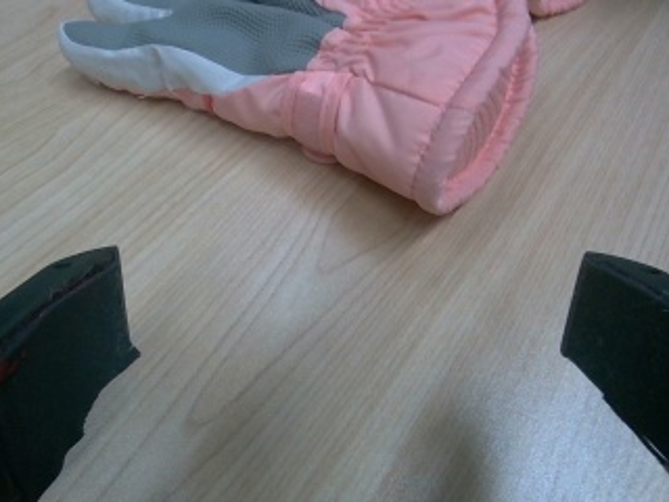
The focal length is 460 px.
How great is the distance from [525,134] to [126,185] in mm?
157

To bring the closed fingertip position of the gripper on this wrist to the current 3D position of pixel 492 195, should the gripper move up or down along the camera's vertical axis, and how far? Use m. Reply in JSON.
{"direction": "up", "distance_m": 0.027}

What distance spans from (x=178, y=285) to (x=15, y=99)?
13.6 centimetres

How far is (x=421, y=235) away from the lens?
0.155 m

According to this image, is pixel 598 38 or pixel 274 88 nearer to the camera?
pixel 274 88

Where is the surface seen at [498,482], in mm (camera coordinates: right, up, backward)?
(39, -56, -112)

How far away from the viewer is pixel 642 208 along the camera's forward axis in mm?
164

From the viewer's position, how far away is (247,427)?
117 mm

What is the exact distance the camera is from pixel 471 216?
0.160m

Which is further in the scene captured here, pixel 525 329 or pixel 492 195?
pixel 492 195

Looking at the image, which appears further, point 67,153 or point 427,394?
point 67,153

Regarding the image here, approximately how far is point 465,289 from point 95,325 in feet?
0.346

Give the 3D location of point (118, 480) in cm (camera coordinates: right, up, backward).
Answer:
(-5.4, -5.7, -10.8)

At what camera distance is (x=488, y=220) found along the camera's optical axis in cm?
15.9

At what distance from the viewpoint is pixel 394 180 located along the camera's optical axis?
14.6 centimetres

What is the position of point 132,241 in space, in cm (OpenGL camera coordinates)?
(-6.9, 0.3, -15.1)

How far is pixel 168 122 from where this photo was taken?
187 millimetres

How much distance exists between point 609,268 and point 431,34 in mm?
98

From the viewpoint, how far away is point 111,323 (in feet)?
0.271

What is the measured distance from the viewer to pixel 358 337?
132 mm

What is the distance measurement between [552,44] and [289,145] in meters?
0.141

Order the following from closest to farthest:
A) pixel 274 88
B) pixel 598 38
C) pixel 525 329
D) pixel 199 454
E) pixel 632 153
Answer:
pixel 199 454 → pixel 525 329 → pixel 274 88 → pixel 632 153 → pixel 598 38

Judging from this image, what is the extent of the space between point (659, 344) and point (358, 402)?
7.1cm

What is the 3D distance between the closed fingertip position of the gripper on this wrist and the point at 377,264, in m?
0.036

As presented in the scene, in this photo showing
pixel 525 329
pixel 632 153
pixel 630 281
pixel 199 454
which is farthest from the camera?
pixel 632 153

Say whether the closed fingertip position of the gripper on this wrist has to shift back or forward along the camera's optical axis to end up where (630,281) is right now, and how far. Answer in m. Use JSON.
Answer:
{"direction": "back", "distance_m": 0.037}

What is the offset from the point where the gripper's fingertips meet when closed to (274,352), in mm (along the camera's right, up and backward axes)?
(-19, -21, -15)
